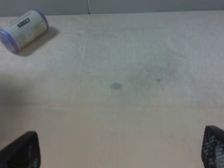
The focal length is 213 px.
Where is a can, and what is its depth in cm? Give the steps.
Position in the image: (23, 29)
Endpoints: (3, 44), (43, 15)
Size in pixels = sqrt((43 - 3)^2 + (44 - 15)^2) = 49 px
Physical size: about 12.7 cm
Depth = focal length * physical size / size in pixels = 213 * 12.7 / 49 = 55.2 cm
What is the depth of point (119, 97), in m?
0.453
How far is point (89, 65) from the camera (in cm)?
51.9
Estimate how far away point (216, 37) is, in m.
0.582
